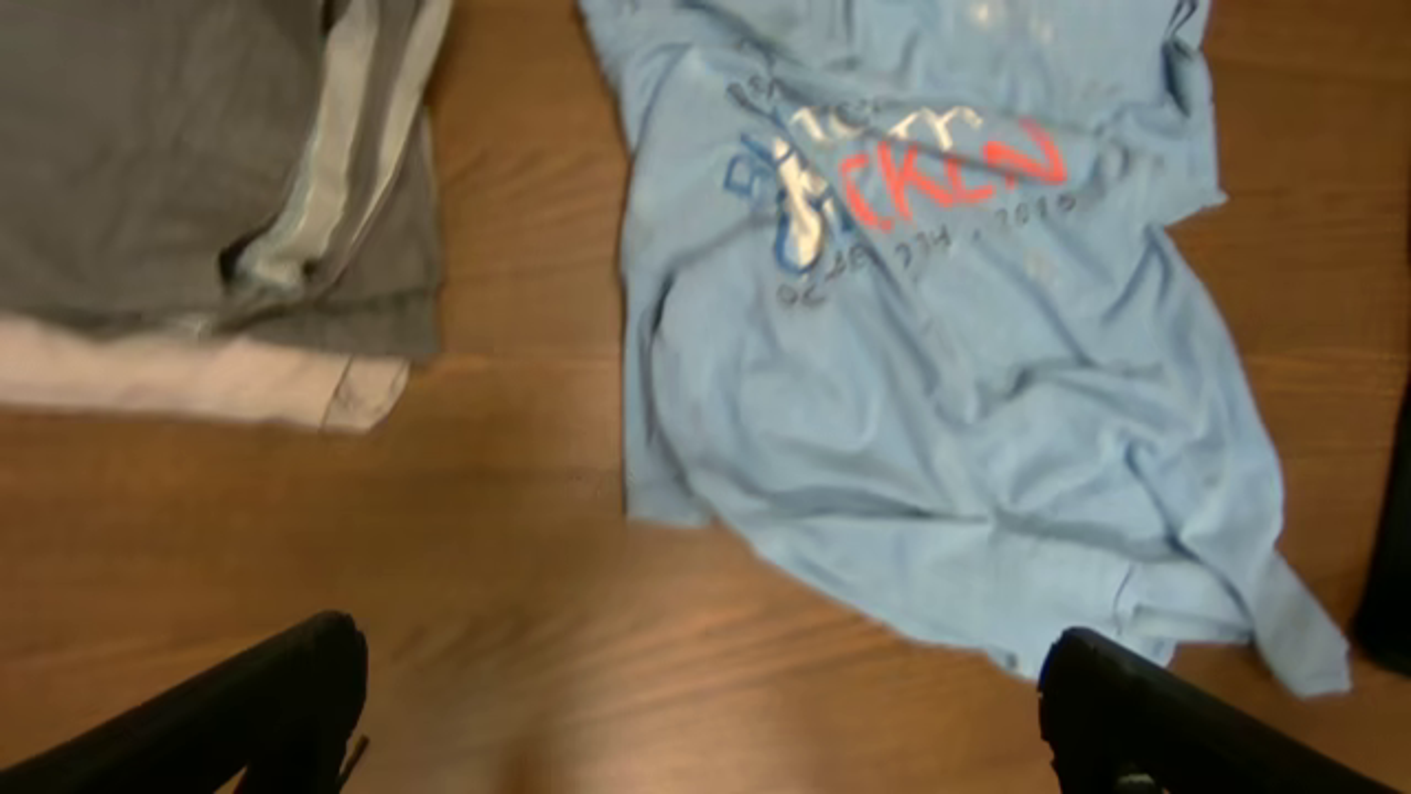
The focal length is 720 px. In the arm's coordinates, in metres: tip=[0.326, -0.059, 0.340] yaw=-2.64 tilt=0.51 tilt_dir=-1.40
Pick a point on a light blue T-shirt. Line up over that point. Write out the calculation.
Light blue T-shirt: pixel (938, 393)
Going straight down, the gripper lands at: (604, 465)
Gap right in the image ≈ 0.218 m
Gap up in the image ≈ 0.047 m
Image right, in the arm's axes = (cos(yaw), sin(yaw)) = (cos(-2.64), sin(-2.64)) = (-0.877, -0.481)
Image up, in the arm's axes = (-sin(yaw), cos(yaw)) = (0.481, -0.877)
Move = gap right × image right + gap up × image up = 0.218 × (-0.877, -0.481) + 0.047 × (0.481, -0.877) = (-0.169, -0.146) m
Target = tip + move = (0.326, -0.059) + (-0.169, -0.146) = (0.157, -0.205) m
Distance to move = √((-0.169)² + (-0.146)²) = 0.223 m
Lined up already (within 0.02 m)? 0.223 ≥ 0.02, so no
